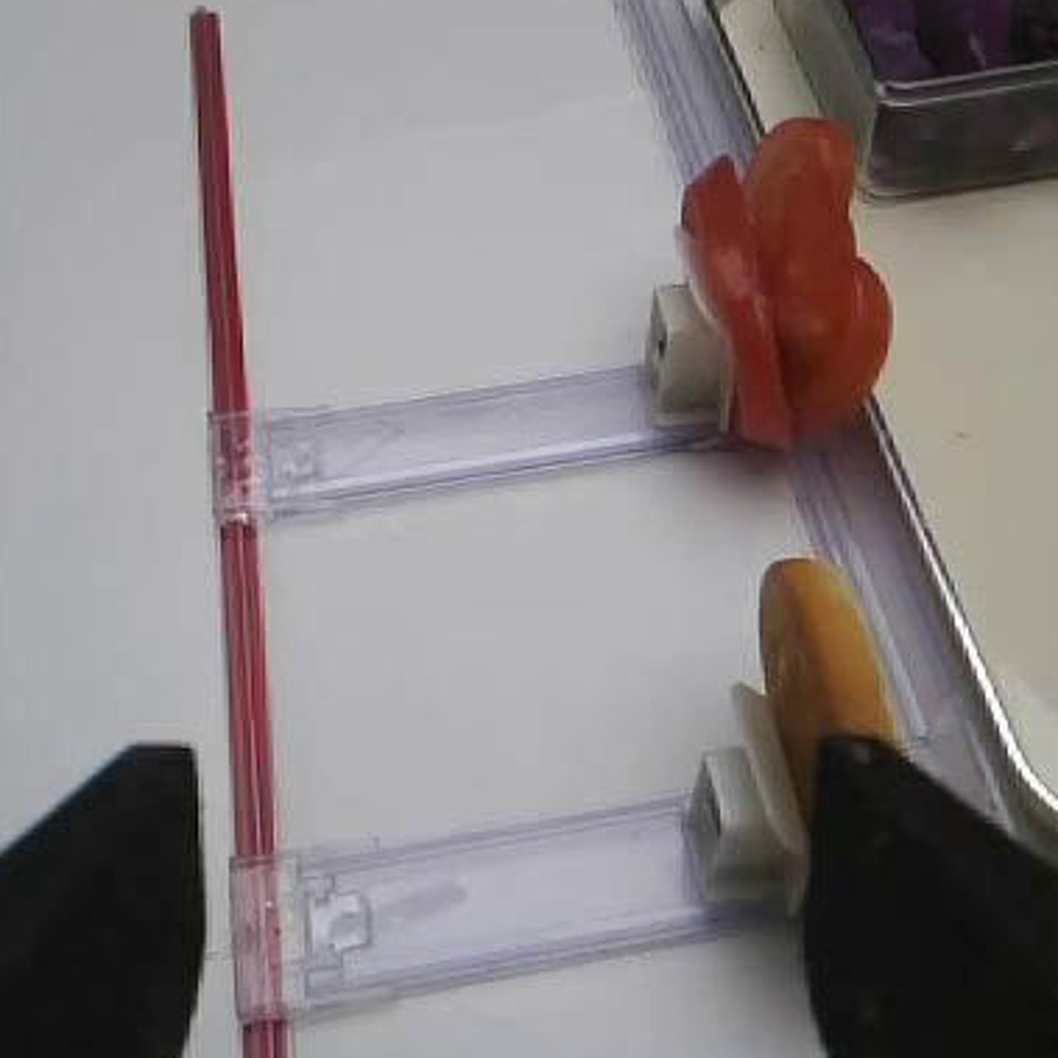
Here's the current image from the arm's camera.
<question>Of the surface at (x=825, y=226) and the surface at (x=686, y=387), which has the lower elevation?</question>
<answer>The surface at (x=686, y=387)</answer>
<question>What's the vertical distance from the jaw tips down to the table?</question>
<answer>21.6 cm</answer>
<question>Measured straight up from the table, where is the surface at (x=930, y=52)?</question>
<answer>3.5 cm</answer>
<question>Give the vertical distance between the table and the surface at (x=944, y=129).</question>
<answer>2.9 cm</answer>
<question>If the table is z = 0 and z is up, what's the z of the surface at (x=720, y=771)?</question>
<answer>4.3 cm</answer>
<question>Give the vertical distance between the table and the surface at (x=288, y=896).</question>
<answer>0.0 cm</answer>
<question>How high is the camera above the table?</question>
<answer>33.3 cm</answer>
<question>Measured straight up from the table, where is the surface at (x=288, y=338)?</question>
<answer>0.0 cm</answer>
